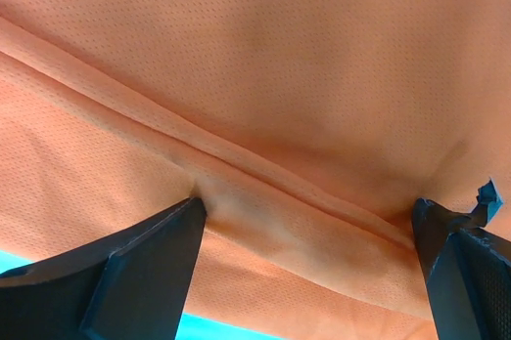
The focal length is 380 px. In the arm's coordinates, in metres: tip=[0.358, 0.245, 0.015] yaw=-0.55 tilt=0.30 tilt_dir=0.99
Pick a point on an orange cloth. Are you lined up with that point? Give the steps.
Orange cloth: pixel (314, 79)
Going straight down, the gripper lands at: (305, 208)
Gap right in the picture ≈ 0.003 m
Gap up in the picture ≈ 0.054 m
Picture right, in the arm's axes = (cos(yaw), sin(yaw)) = (cos(-0.55), sin(-0.55)) = (0.853, -0.523)
Picture up, in the arm's axes = (-sin(yaw), cos(yaw)) = (0.523, 0.853)
Move = gap right × picture right + gap up × picture up = 0.003 × (0.853, -0.523) + 0.054 × (0.523, 0.853) = (0.031, 0.044) m
Goal = tip + move = (0.358, 0.245) + (0.031, 0.044) = (0.389, 0.289) m
Distance to move = √(0.031² + 0.044²) = 0.054 m
Lined up (within 0.02 m)? 0.054 ≥ 0.02, so no
